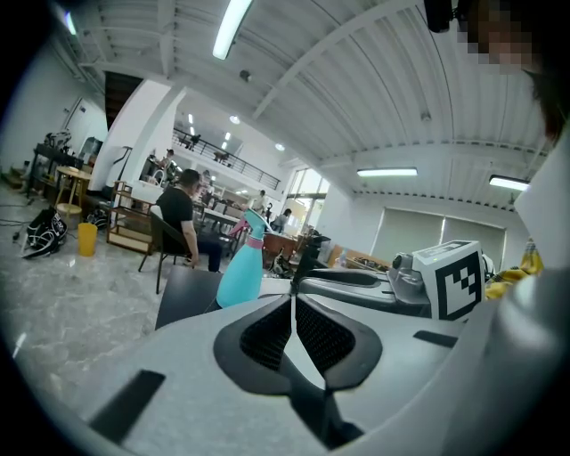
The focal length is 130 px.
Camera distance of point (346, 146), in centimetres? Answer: Around 239.5 cm.
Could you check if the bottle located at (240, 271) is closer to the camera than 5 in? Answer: no
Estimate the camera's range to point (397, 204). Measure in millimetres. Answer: I'd estimate 3259 mm.
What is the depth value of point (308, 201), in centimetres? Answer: The camera is 515.5 cm from point (308, 201).
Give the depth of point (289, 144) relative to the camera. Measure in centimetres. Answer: I'd estimate 268.9 cm.
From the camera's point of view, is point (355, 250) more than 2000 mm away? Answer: yes
